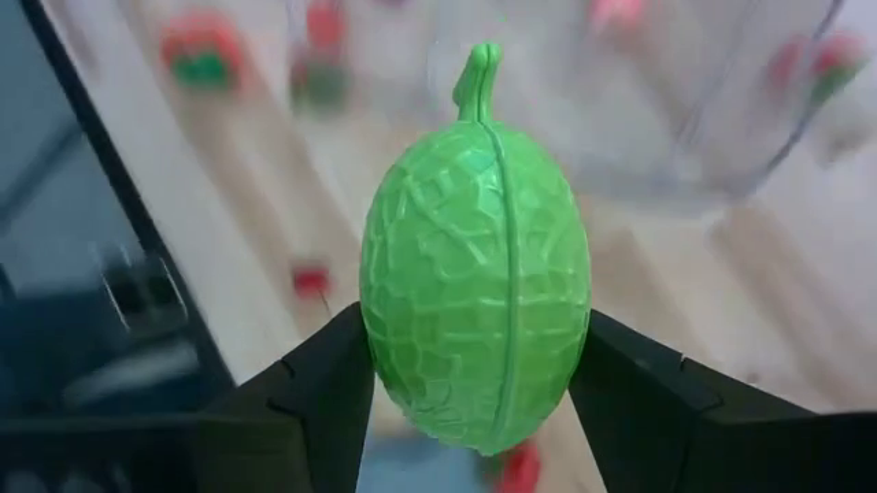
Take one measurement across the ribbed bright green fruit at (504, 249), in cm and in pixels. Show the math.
Physical size: about 4.4 cm
Edges: (363, 249), (587, 249)
Size in pixels = 587 - 363 = 224 px
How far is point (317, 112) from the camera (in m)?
0.28
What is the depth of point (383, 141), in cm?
26.4
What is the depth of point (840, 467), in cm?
4.1
